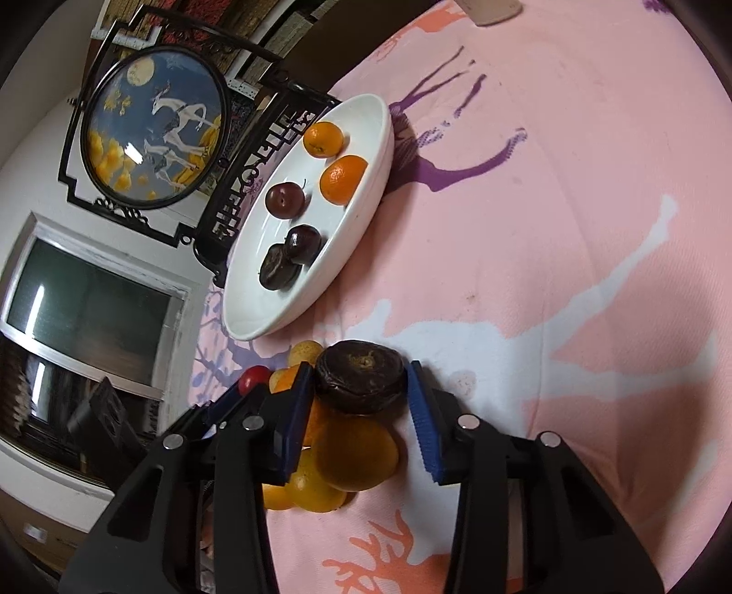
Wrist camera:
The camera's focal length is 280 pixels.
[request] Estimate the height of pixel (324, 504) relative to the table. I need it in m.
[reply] 0.020m
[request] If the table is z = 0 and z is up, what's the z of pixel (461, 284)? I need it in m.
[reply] 0.000m
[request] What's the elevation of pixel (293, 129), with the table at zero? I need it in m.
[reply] 0.031m
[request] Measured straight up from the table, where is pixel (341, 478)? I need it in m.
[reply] 0.030m
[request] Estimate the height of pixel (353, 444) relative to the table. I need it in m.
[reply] 0.029m
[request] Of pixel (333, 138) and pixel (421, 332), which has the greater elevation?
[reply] Pixel (333, 138)
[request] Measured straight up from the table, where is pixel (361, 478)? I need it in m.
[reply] 0.025m
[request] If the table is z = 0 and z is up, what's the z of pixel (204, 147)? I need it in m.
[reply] 0.151m
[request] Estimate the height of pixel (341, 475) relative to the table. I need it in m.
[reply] 0.031m
